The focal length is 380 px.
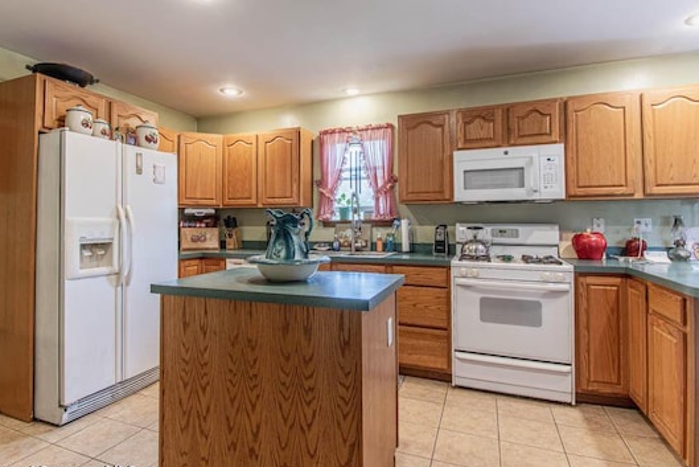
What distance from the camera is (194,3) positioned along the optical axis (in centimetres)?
211

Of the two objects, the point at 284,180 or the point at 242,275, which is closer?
the point at 242,275

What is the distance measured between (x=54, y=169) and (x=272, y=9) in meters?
1.66

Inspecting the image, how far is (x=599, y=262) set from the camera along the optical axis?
2.88 meters

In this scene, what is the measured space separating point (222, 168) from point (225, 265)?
1057 millimetres

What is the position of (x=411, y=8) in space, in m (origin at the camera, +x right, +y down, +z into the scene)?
(0.36, -1.34, 2.26)

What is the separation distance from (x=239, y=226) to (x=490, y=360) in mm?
2885

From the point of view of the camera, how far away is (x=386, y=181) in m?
3.68

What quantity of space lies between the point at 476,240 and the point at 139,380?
2819 mm

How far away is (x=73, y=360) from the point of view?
2.28m

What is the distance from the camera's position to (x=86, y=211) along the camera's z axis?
7.68ft

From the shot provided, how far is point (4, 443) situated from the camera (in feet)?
6.79

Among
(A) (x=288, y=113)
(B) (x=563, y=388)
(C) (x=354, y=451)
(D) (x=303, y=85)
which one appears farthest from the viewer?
(A) (x=288, y=113)

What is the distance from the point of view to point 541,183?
2972 millimetres

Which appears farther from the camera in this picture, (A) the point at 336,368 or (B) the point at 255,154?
(B) the point at 255,154

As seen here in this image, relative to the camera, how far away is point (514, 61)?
307cm

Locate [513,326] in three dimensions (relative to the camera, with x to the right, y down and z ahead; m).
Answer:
(1.14, 0.64, 2.82)

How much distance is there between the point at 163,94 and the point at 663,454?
4.54m

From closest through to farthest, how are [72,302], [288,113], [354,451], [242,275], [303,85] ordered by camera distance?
1. [354,451]
2. [242,275]
3. [72,302]
4. [303,85]
5. [288,113]

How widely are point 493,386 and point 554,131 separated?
76.1 inches

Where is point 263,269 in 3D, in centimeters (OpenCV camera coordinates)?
(-37, 15, 162)

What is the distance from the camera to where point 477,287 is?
2865 mm

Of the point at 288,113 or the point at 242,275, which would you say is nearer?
the point at 242,275
